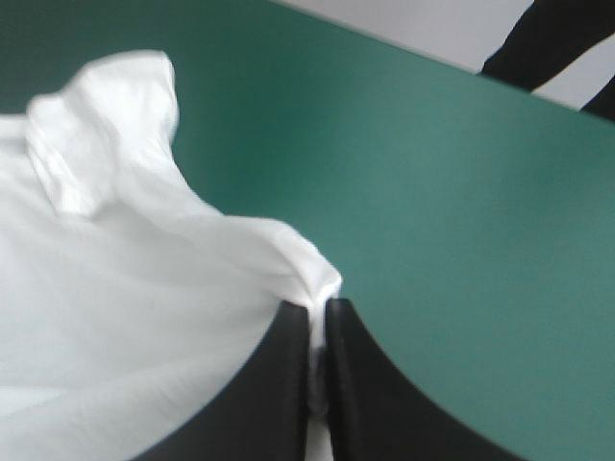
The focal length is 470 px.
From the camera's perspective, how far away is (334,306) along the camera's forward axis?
11.1 cm

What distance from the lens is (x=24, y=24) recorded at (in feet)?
2.078

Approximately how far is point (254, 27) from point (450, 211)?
1.196ft

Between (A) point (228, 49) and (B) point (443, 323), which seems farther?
(A) point (228, 49)

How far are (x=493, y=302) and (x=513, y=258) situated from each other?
57 mm

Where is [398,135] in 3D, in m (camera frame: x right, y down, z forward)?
(0.112, -0.089, 0.582)

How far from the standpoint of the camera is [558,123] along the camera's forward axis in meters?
0.601

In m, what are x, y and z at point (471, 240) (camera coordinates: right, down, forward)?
(0.180, 0.035, 0.520)

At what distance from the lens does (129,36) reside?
633mm

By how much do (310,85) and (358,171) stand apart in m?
0.140

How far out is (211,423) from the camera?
2.72 inches

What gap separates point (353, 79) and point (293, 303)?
0.545m

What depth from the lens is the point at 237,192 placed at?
21.03 inches

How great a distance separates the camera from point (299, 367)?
8.8cm

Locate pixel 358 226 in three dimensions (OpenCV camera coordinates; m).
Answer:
(0.058, 0.020, 0.522)

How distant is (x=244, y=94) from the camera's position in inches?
23.63

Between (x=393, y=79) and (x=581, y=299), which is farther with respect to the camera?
(x=393, y=79)

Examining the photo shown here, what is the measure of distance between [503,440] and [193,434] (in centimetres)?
44.5

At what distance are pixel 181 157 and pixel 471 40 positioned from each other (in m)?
1.551

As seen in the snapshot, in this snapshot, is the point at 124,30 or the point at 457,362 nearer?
the point at 457,362

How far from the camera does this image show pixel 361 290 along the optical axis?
0.488 metres
